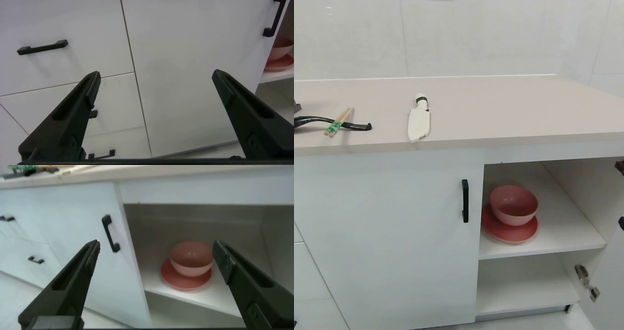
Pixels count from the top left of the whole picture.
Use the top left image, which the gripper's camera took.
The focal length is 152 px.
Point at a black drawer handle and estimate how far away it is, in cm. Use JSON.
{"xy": [42, 47], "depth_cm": 32.1}
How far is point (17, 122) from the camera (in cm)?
45.3
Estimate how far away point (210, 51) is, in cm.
40.6
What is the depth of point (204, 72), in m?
0.440
